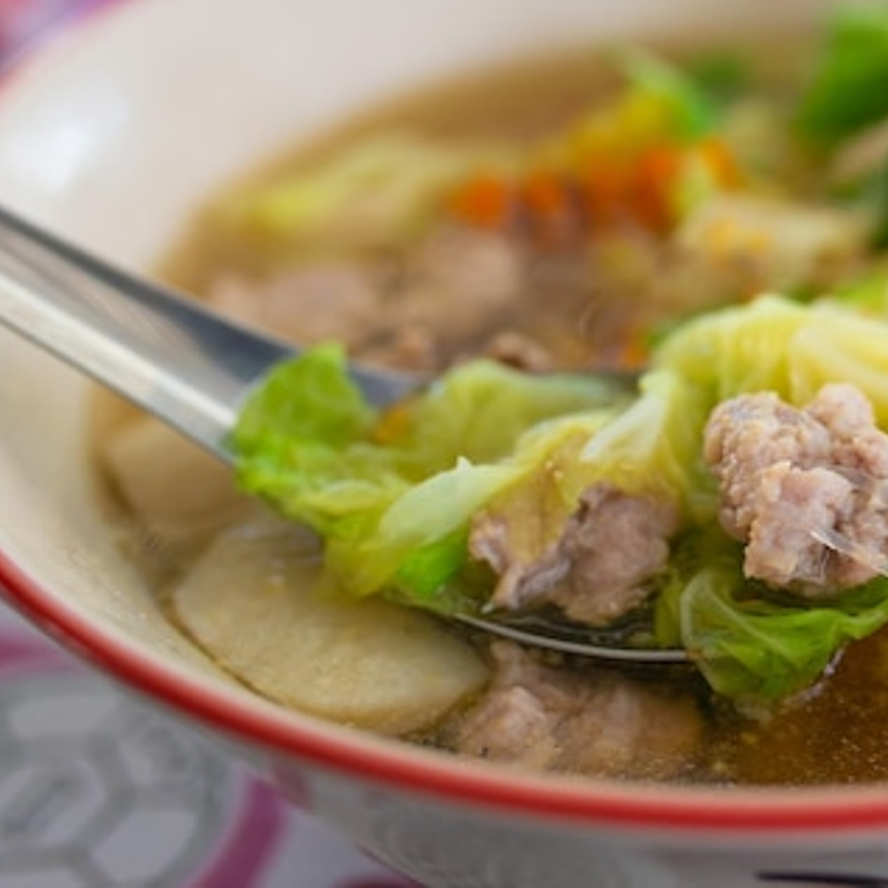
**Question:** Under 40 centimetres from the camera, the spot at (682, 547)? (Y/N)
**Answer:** Y

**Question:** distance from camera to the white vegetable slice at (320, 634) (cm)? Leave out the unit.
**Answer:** 22.2

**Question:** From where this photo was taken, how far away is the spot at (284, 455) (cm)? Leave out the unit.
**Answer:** 23.1

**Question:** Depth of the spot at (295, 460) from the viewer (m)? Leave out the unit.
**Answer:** 0.231

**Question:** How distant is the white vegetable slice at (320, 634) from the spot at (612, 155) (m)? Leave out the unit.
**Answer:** 0.091

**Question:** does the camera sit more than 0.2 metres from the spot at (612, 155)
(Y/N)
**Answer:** Y

